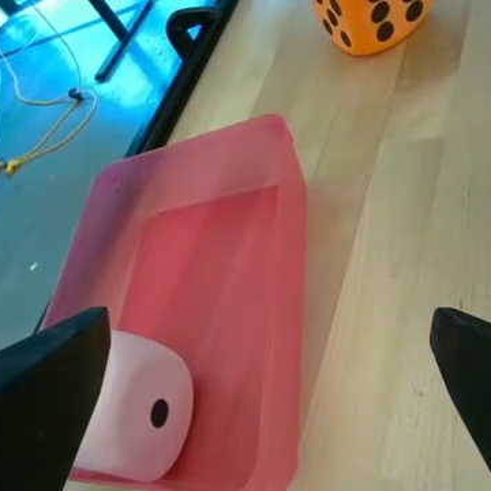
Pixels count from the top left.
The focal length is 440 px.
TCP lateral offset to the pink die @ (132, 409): 6.3 centimeters to the left
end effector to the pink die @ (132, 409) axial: 11.0 centimeters
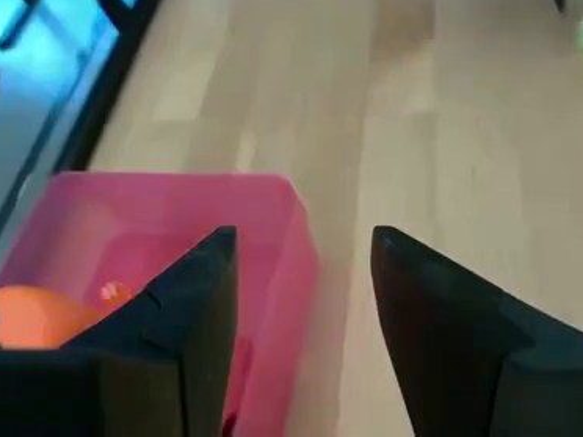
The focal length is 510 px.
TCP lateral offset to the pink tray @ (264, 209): 0.4 centimeters to the left
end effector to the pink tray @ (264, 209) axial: 18.1 centimeters
